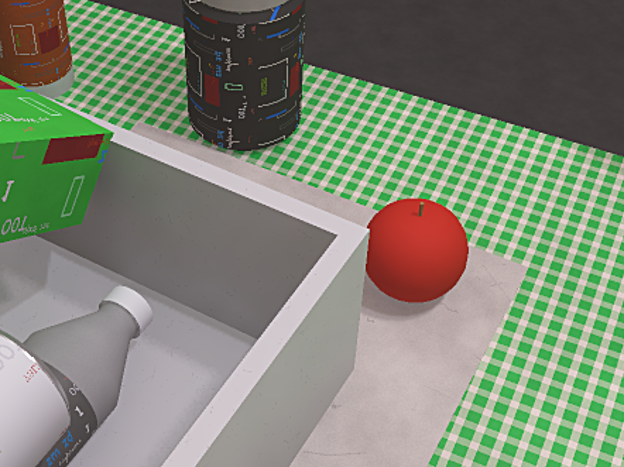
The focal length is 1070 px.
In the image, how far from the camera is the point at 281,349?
0.505 metres

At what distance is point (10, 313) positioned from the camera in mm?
663

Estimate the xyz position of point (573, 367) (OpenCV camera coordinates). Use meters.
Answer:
(0.159, 0.082, 0.657)

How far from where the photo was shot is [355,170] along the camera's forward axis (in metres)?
0.776

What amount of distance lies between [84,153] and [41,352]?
0.111 m

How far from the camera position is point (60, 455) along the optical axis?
550 millimetres

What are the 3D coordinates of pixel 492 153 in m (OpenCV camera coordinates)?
(0.133, -0.059, 0.795)

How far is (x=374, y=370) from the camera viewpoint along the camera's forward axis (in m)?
0.648

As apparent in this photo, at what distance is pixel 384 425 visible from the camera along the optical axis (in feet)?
2.037

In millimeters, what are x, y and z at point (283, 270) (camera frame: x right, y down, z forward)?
(-16, 21, 601)

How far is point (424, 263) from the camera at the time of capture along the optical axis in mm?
646

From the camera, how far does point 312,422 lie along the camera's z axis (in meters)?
0.608

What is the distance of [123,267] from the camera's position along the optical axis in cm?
68.2
